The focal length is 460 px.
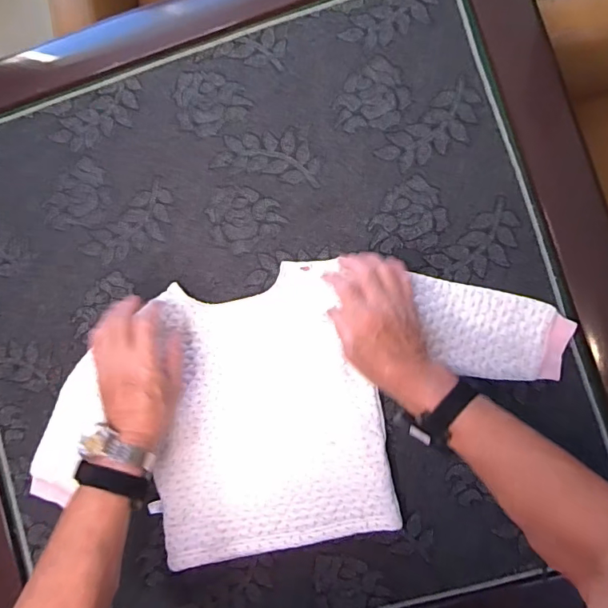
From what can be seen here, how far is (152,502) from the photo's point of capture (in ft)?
1.980

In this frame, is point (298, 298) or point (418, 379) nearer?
point (418, 379)

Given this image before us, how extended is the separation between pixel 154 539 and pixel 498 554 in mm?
441

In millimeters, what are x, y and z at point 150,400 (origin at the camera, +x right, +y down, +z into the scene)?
(-163, 102, 492)

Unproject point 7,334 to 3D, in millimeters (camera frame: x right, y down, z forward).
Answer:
(-417, 43, 652)

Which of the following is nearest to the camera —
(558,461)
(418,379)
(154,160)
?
(558,461)

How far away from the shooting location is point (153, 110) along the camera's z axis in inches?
25.49

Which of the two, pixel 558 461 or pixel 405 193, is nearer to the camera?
pixel 558 461

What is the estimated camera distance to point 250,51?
635mm

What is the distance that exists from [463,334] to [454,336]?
12 mm

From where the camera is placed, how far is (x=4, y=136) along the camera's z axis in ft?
2.185

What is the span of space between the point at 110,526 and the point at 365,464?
0.296 meters

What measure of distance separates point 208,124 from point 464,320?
1.418 ft

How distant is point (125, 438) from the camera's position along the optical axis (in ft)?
1.573

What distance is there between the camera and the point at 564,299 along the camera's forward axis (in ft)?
1.903

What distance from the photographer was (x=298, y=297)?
0.600 meters

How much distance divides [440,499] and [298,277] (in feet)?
1.092

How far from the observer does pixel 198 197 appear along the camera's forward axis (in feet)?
2.094

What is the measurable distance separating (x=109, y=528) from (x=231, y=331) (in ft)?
0.861

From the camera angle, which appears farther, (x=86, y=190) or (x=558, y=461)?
(x=86, y=190)

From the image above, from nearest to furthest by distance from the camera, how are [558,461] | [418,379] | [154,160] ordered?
[558,461] < [418,379] < [154,160]

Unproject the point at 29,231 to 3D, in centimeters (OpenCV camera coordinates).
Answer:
(-39.4, -10.4, 66.5)

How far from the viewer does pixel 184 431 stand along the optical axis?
603 mm
